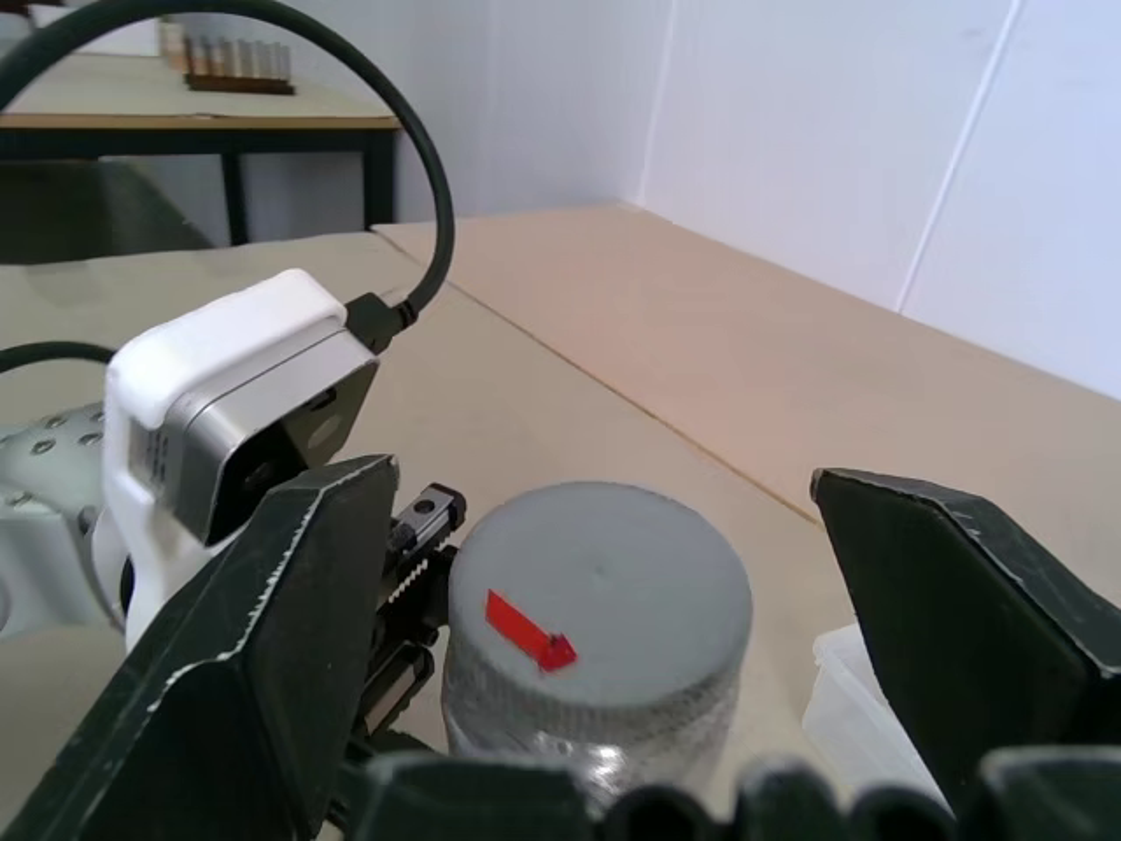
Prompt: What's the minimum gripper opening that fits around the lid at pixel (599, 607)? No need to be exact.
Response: 4 cm

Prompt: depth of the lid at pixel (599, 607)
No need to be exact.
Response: 9 cm

